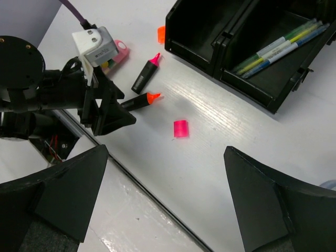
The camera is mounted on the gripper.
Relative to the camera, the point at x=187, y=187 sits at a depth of 37.9 centimetres.
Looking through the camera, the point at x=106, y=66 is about 49.7 centimetres away.
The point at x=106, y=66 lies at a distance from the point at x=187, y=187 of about 33.8 centimetres.
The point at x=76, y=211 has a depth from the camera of 10.4 centimetres.
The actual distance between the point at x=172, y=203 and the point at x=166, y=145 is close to 10.8 centimetres.
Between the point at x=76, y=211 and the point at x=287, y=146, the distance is 31.9 centimetres.
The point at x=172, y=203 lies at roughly 38.5 centimetres from the camera.
